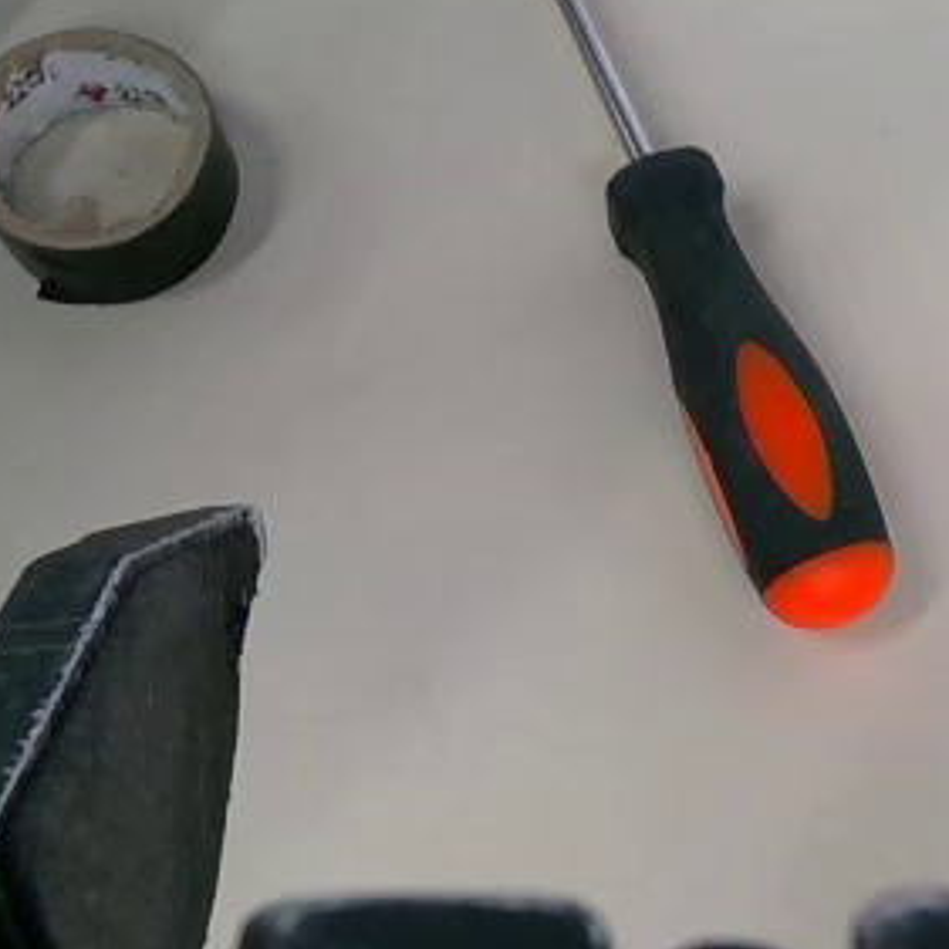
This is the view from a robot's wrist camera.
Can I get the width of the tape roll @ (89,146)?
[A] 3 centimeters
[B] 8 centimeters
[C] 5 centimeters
C
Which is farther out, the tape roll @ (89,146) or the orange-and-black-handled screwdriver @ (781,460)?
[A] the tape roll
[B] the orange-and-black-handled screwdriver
A
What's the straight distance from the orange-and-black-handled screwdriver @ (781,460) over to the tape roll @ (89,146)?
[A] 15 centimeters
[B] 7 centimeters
A
